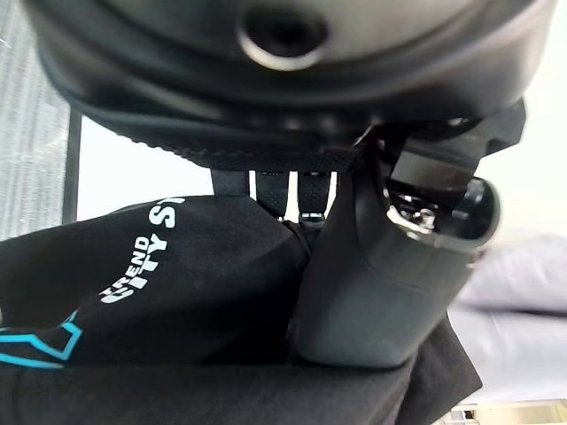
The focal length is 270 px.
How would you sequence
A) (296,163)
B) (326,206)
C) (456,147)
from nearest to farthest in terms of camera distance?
(456,147)
(296,163)
(326,206)

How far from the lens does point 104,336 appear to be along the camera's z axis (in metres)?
0.09

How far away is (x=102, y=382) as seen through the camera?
79 mm

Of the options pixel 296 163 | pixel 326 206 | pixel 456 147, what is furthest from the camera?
pixel 326 206

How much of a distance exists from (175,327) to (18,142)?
27.17 inches

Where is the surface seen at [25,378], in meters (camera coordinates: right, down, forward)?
(-0.082, 0.047, 0.079)

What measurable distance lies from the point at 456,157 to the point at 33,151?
761mm

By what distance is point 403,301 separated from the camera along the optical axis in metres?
0.07

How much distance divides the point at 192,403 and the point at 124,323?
0.04 meters

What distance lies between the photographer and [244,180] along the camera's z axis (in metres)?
0.14

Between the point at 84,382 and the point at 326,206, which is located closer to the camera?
the point at 84,382

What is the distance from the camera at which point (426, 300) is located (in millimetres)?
68

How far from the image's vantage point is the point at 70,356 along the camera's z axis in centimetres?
8.8

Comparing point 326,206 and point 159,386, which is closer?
point 159,386

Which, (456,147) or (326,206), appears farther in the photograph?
(326,206)

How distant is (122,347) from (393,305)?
3.59 inches

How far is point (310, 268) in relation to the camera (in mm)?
87

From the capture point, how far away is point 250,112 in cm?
5.6

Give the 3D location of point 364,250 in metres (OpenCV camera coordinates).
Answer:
(0.017, 0.007, 0.065)

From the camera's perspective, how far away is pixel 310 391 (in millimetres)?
78

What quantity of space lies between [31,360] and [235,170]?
91 mm

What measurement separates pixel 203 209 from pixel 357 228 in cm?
9.4

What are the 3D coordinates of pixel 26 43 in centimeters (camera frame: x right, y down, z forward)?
(-60.0, -39.9, 57.8)
